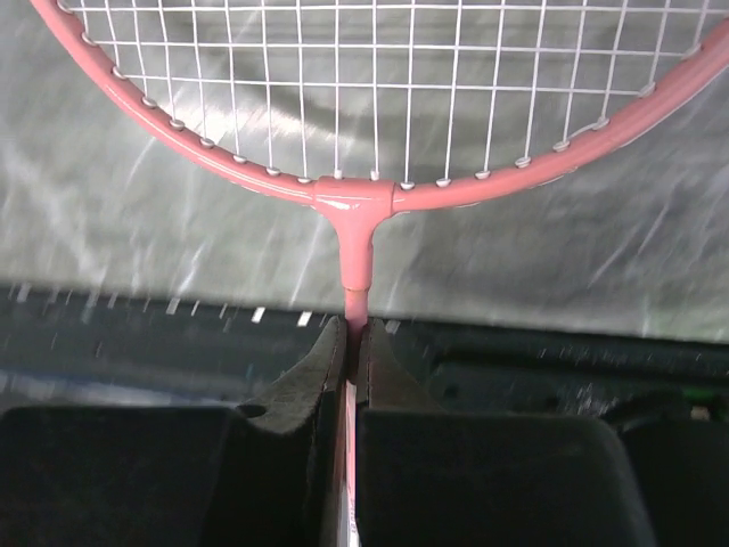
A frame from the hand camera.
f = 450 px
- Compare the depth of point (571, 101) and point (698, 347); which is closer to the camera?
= point (571, 101)
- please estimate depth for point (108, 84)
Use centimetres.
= 11.9
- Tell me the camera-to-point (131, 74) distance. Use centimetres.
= 14.9
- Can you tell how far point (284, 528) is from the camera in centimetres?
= 5.2
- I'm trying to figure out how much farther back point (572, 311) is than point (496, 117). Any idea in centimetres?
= 3.2
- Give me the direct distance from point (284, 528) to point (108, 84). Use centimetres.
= 12.1
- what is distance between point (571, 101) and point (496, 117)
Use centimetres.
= 2.3
